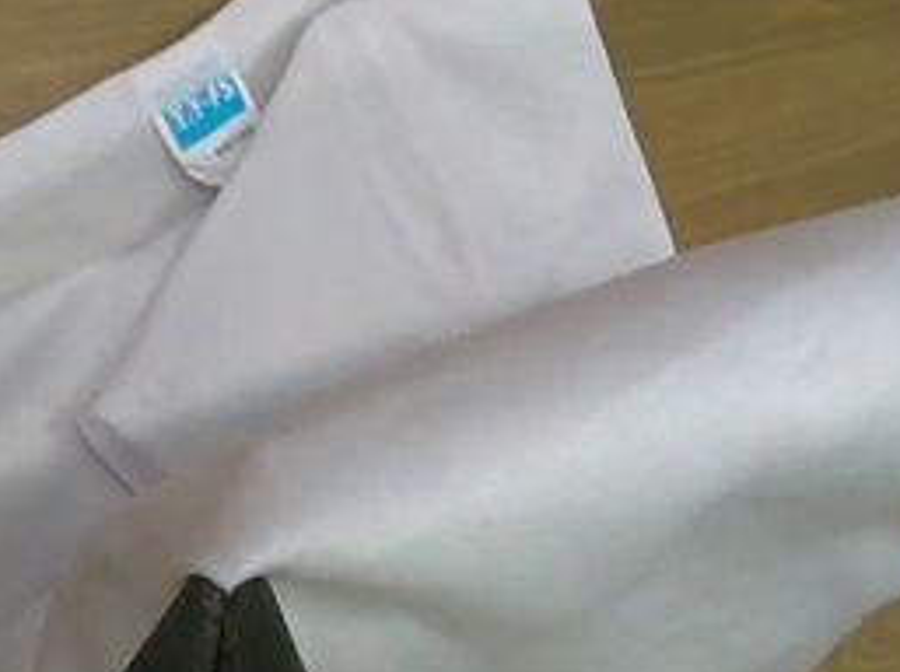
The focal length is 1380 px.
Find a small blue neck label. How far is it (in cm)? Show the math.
Pixel: (201, 113)
Endpoints: (186, 75), (232, 166)
Size in pixels = sqrt((232 - 186)^2 + (166 - 75)^2) = 102 px
True size ≈ 2.3 cm
Depth = focal length * true size / size in pixels = 1380 * 2.3 / 102 = 31.1 cm
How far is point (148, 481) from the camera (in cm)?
28.3
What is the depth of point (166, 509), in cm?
15.6
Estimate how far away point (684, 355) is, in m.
0.17
